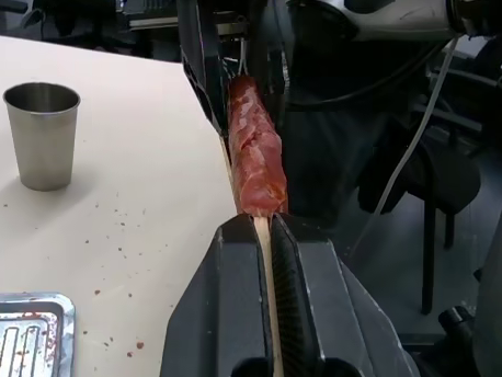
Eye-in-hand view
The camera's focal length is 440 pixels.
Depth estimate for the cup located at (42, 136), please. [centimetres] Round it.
34
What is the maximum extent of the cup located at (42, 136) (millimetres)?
98
